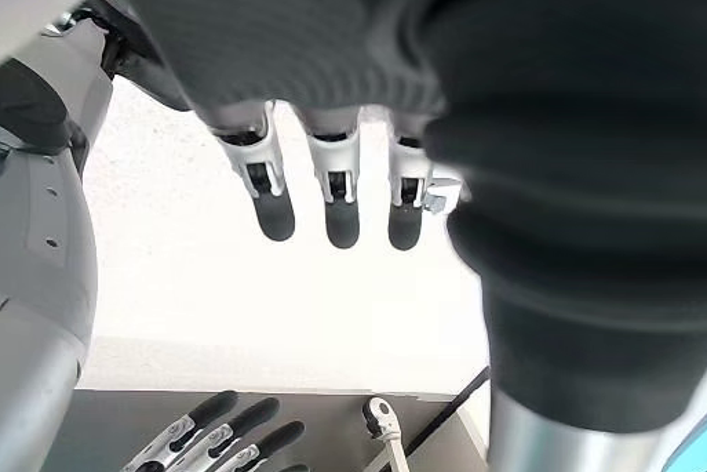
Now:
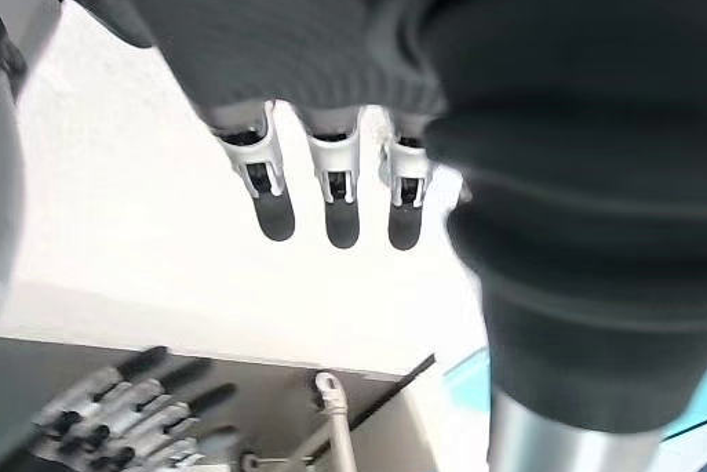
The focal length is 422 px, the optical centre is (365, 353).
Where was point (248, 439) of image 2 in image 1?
[307, 470]
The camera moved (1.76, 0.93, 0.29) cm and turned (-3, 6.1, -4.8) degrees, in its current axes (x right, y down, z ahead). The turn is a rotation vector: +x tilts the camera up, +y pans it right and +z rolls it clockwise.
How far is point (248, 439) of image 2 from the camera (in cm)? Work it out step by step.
Match in image 1: (307, 470)
Lens distortion: small
Corrected for the turn = (307, 470) rotated by (3, -6.1, 4.8) degrees = (253, 442)
Shift in x = 253 - 248 = 5 px, too small to triangulate
Estimated depth ~ 176.0 cm
